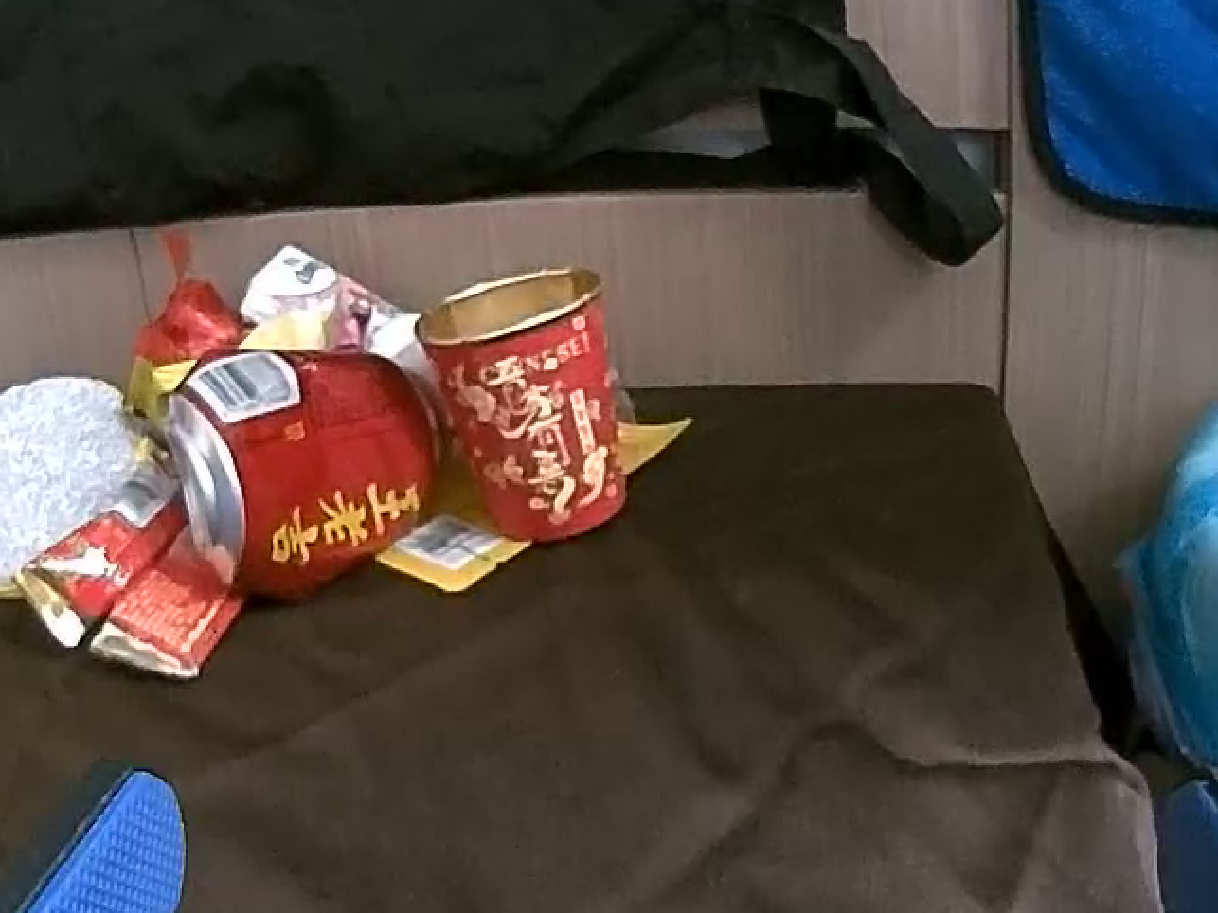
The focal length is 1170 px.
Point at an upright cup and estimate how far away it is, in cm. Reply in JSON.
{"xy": [525, 402], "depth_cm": 39.2}
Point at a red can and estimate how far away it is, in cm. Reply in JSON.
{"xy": [311, 483], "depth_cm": 38.0}
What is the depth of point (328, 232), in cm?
55.3
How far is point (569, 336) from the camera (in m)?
0.392
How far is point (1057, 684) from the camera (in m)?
0.325
